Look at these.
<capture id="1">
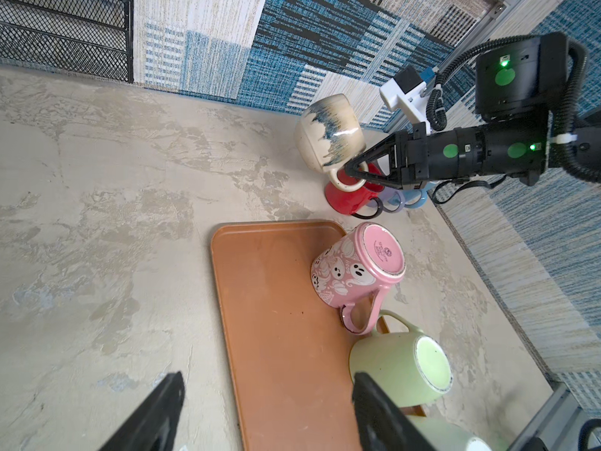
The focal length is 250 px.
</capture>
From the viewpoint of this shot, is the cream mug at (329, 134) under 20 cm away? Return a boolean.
False
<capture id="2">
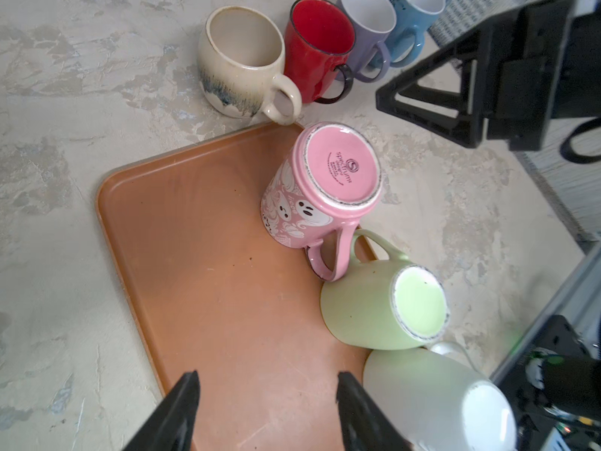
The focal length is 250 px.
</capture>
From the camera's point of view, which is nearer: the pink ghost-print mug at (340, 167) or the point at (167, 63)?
The pink ghost-print mug at (340, 167), it seems.
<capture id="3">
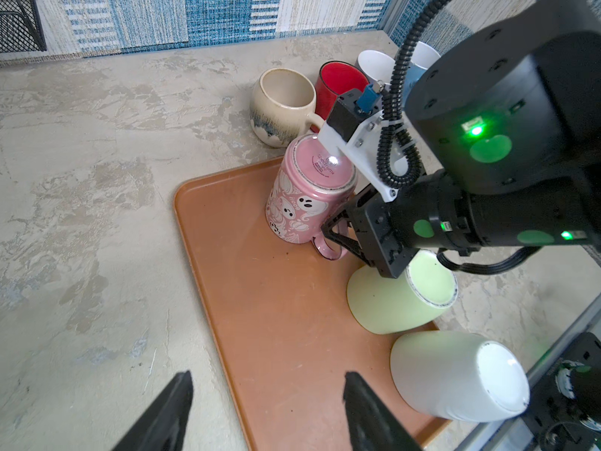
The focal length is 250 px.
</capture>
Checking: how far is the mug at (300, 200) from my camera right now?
27.5 cm.
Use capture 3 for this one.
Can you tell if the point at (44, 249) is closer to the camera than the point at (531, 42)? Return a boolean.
False
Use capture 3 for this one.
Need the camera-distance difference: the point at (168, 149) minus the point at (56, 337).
Depth difference is 12.8 cm.
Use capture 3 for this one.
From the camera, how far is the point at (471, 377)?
The camera is 24.7 cm from the point at (471, 377).
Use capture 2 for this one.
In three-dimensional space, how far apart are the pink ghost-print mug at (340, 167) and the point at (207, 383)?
Best guess: 22.4 cm.
